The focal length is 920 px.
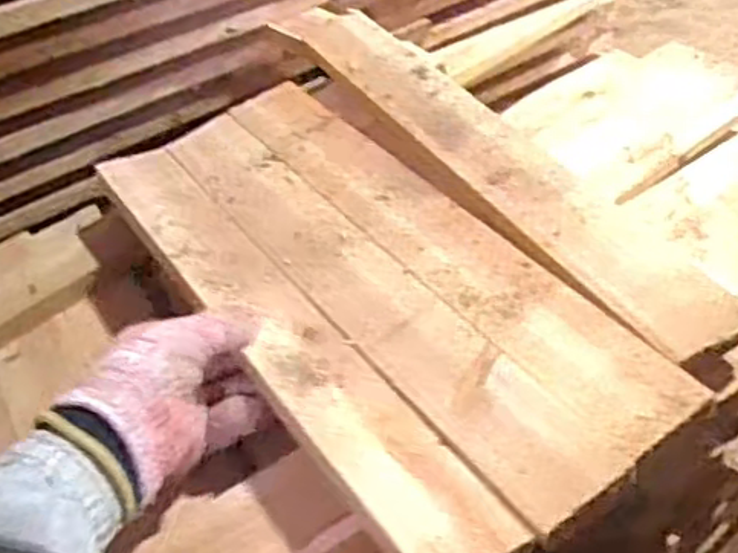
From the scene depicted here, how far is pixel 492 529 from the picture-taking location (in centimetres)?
45.8

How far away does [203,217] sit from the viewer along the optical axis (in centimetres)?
69.4

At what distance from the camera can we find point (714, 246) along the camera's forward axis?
3.264ft

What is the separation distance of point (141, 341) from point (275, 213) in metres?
0.194

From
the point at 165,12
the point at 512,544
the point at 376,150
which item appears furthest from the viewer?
the point at 165,12

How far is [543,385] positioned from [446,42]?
0.678 m

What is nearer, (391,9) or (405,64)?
(405,64)

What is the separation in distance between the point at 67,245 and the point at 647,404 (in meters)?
0.475

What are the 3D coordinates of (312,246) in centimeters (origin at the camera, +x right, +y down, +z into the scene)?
(-3.9, -2.1, 65.1)

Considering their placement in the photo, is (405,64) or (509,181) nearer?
(509,181)

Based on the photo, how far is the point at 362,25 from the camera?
0.823 meters

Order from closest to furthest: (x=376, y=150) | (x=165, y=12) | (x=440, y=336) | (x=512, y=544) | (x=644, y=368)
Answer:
(x=512, y=544) → (x=644, y=368) → (x=440, y=336) → (x=376, y=150) → (x=165, y=12)

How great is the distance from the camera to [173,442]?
1.692 feet

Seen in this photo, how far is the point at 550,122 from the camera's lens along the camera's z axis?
1130mm

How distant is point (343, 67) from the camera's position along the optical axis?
76.8 centimetres

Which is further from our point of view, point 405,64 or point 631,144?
point 631,144

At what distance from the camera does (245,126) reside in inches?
30.05

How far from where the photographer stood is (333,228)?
2.161ft

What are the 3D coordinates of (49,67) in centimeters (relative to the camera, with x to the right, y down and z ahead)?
(-27.4, -17.9, 80.6)

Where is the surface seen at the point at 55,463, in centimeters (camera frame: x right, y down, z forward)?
(-15.1, 9.1, 45.4)

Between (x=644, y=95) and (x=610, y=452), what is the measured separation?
31.01 inches

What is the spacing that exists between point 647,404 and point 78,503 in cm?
29.6

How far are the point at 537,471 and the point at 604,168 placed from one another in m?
0.656
